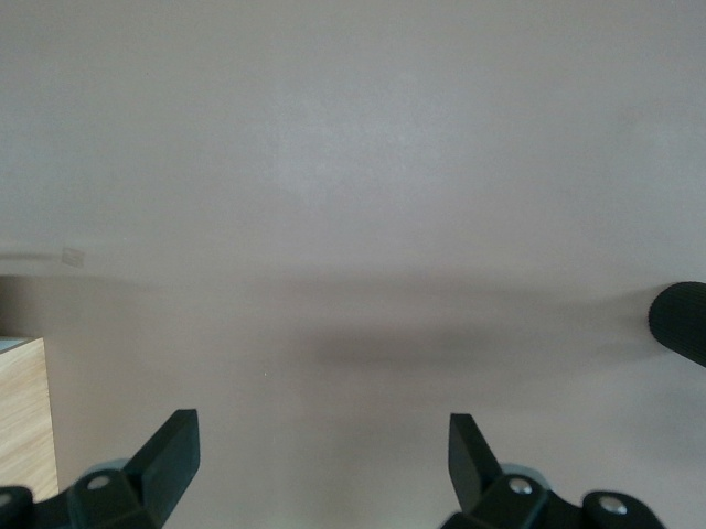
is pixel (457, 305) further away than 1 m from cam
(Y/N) N
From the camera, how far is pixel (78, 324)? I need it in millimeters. Roughly 581 mm from the viewpoint.
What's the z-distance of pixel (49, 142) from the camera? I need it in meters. I'd estimate 0.55 m.
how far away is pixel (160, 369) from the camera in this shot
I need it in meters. That's 0.59 m.
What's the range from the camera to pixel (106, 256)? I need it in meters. It's about 0.57 m away.
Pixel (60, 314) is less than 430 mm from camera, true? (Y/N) N
